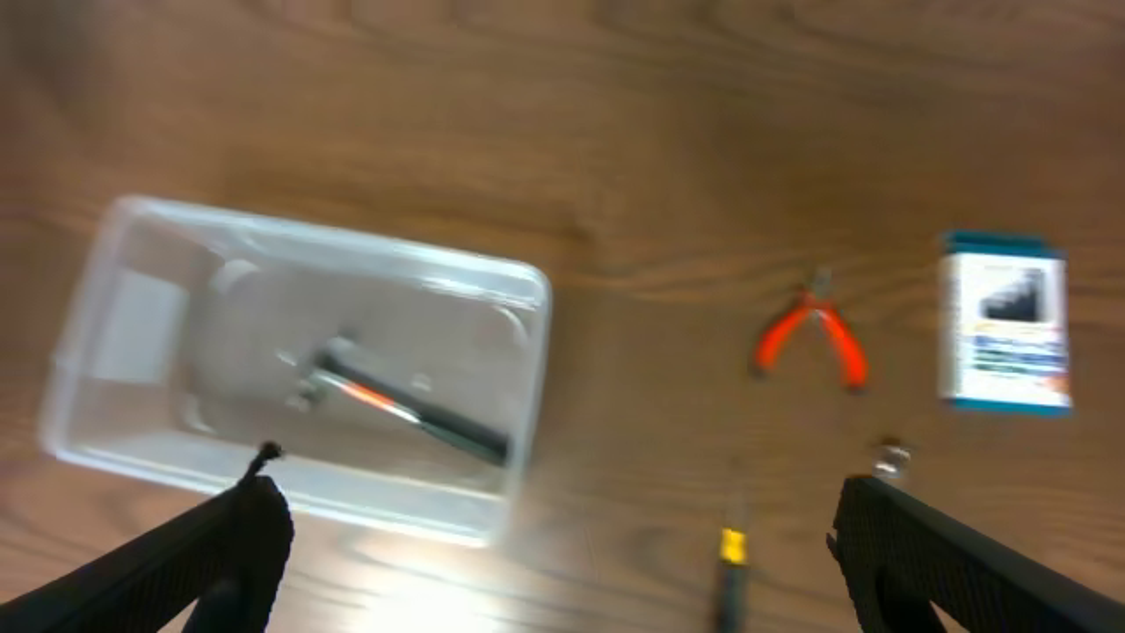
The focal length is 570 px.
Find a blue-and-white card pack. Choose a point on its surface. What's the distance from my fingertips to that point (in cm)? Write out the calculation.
Where the fingertips would meet: pixel (556, 523), depth ≈ 9.5 cm
Blue-and-white card pack: pixel (1006, 326), depth ≈ 43.9 cm
Forward = object depth − fingertip depth = 43.9 − 9.5 = 34.4 cm
Right of the fingertips ≈ 35.0 cm
Down from the fingertips ≈ -2.5 cm
Straight-line distance = √(forward² + right² + down²) = √(34.4² + 35.0² + (-2.5)²) = 49.1 cm
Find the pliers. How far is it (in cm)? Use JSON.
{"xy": [844, 350], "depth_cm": 45.8}
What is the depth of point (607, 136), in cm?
49.8
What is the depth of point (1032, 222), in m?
0.473
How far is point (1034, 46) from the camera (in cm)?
49.7
